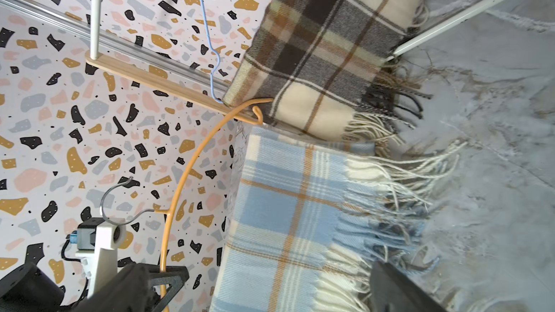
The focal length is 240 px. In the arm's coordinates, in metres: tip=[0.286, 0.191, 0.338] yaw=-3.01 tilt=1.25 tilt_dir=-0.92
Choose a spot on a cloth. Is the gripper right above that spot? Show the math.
Cloth: pixel (330, 212)
Going straight down, the gripper lands at: (515, 281)
Error right in the picture ≈ -0.171 m
Error up in the picture ≈ 0.089 m
Picture right, in the arm's axes = (cos(yaw), sin(yaw)) = (cos(-3.01), sin(-3.01)) = (-0.991, -0.131)
Picture up, in the arm's axes = (-sin(yaw), cos(yaw)) = (0.131, -0.991)
Move = error right × picture right + error up × picture up = -0.171 × (-0.991, -0.131) + 0.089 × (0.131, -0.991) = (0.181, -0.066) m
Goal = tip + move = (0.286, 0.191) + (0.181, -0.066) = (0.467, 0.125) m
Distance to move = √(0.181² + (-0.066)²) = 0.193 m
Lined up (within 0.02 m)? 0.193 ≥ 0.02, so no
